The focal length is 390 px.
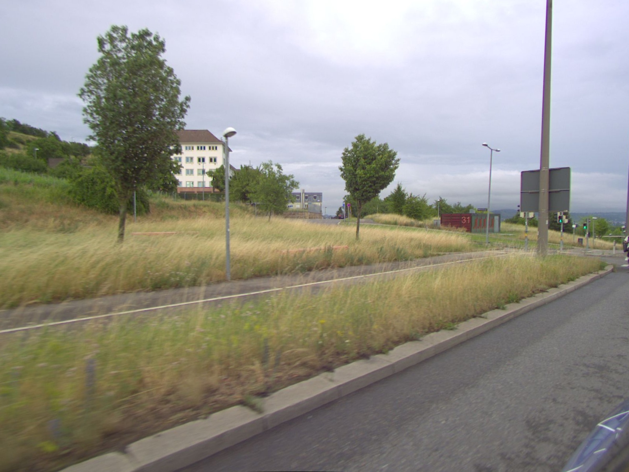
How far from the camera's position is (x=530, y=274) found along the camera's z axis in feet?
34.3

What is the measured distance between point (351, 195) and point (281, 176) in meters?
17.0

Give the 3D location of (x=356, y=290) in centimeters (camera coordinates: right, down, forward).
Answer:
(90, 115, 855)

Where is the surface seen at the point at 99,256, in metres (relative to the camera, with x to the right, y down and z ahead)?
(-5.47, 0.50, 9.69)

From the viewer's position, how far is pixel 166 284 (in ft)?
31.2

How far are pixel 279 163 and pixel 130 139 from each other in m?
26.9

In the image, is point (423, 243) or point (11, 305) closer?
point (11, 305)

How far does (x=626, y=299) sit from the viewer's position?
29.8 ft

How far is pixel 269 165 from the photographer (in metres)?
38.5

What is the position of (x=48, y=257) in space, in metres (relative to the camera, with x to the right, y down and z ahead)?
(-6.51, 0.51, 9.25)

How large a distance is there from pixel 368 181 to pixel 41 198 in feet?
89.0

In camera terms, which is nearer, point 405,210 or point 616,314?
point 616,314

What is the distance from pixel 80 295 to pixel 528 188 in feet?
58.8

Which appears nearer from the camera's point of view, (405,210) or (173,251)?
(173,251)

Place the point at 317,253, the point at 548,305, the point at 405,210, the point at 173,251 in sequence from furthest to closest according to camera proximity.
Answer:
the point at 405,210, the point at 317,253, the point at 173,251, the point at 548,305

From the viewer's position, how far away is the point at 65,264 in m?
8.38

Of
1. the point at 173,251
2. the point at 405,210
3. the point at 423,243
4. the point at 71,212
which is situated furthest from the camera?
the point at 405,210

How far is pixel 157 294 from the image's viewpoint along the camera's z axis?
881 centimetres

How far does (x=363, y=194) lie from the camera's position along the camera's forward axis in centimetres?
2167

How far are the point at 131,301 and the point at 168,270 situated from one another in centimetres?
184

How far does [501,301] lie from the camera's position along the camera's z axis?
7.54m

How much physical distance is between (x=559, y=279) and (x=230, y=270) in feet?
29.8

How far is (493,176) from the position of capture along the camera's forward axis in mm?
34523
